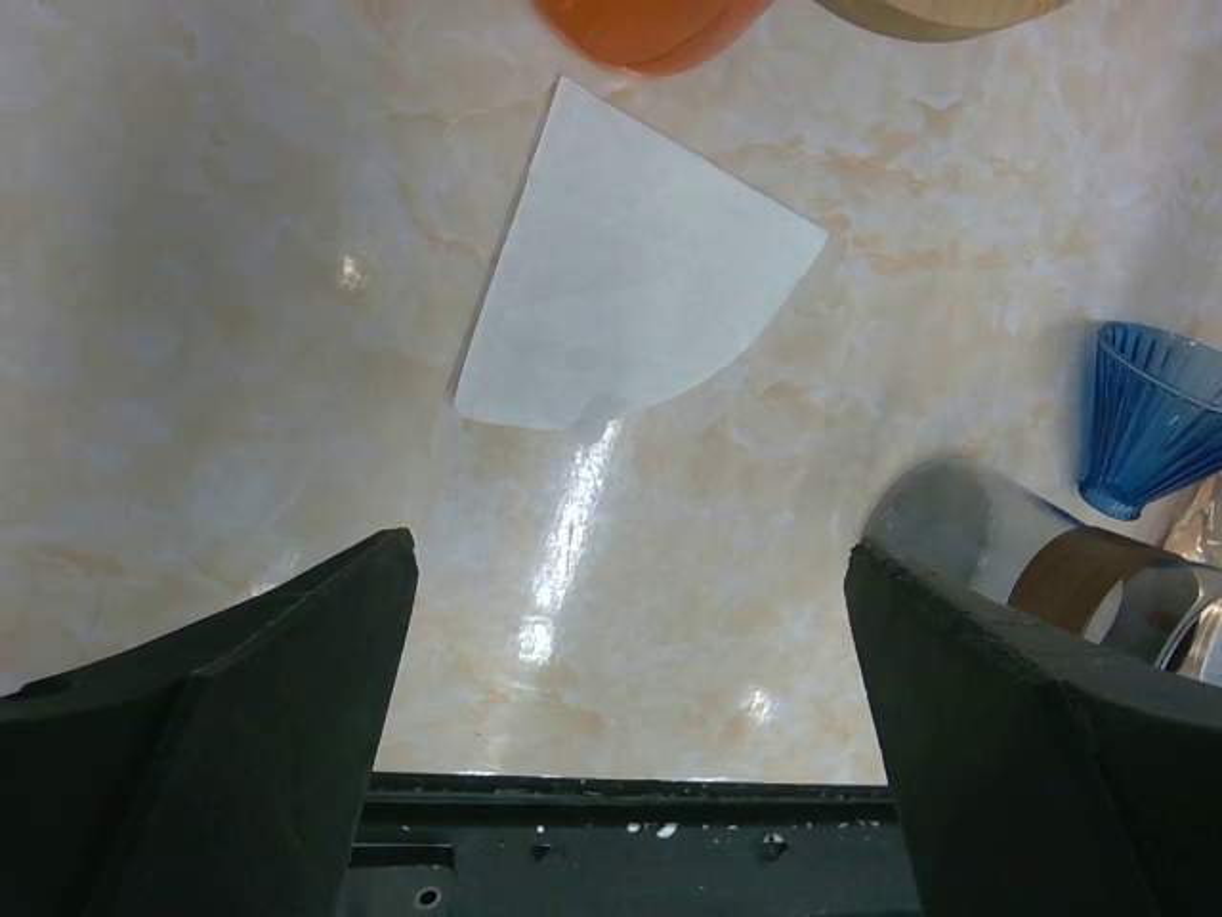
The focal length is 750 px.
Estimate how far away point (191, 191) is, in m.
0.209
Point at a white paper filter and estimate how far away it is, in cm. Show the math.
Pixel: (646, 266)
Edges: (534, 429), (696, 155)
Size in the image = √((696 - 534)² + (429 - 155)²) = 318 px
Real size ≈ 11.4 cm
Depth = focal length · real size / size in the image = 750 · 11.4 / 318 = 26.9 cm
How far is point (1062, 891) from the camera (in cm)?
7.6
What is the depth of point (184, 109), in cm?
20.4
